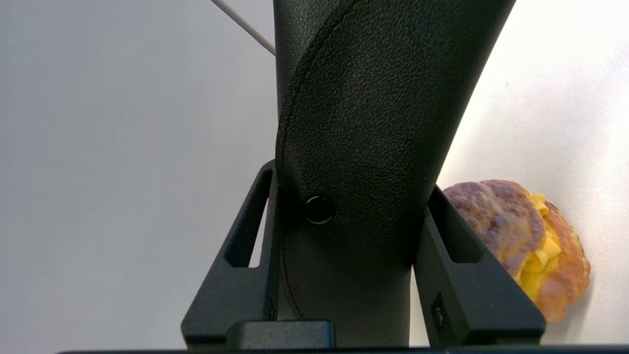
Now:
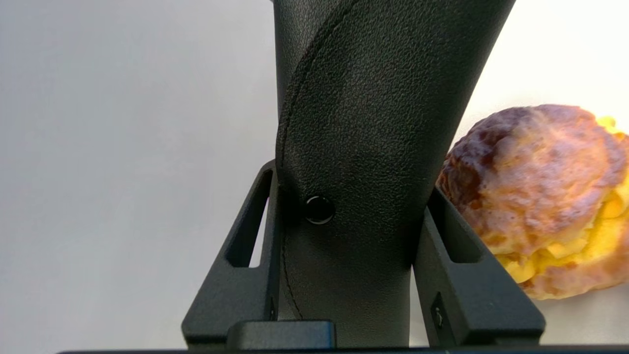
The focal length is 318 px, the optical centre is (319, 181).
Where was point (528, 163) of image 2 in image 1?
[476, 230]
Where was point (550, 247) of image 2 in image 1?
hidden
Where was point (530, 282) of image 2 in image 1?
hidden
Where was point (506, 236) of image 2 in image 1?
hidden
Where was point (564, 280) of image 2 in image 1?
hidden
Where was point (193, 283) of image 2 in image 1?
hidden
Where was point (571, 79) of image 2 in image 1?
[524, 152]
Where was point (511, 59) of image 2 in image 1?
[481, 128]
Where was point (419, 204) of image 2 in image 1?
on the gripper
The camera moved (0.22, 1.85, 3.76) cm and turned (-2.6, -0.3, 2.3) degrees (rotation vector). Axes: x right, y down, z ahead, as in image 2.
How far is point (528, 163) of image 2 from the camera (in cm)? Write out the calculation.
In image 1: (476, 230)
Lens distortion: small
With the camera's turn undone = (476, 230) rotated by (2.6, 0.3, -2.3) degrees = (479, 209)
Parallax in x = 479 - 528 = -49 px
Pixels from centre = 479 - 319 = 160 px
Depth = (focal length * move right - pixels from centre * move ahead) / parallax = (318 * 0.22 - 160 * 3.76) / (-49) = (69.96 - 601.6) / (-49) = -531.64 / (-49) = 10.8 cm
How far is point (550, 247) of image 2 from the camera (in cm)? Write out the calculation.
In image 1: hidden, so can't triangulate
Depth ≈ 10.5 cm
